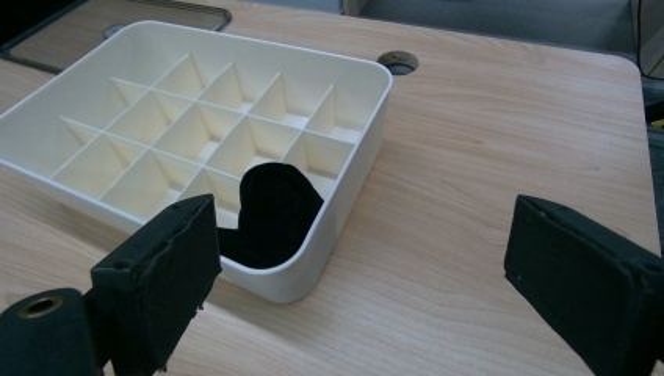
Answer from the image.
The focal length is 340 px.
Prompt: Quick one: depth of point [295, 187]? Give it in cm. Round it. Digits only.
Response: 22

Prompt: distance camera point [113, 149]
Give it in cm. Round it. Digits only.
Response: 31

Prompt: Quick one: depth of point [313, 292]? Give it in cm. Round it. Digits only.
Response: 25

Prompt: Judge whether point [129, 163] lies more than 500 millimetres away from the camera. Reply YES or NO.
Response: NO

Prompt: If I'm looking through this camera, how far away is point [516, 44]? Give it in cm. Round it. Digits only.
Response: 41

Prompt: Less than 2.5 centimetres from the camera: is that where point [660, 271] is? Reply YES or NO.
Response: NO

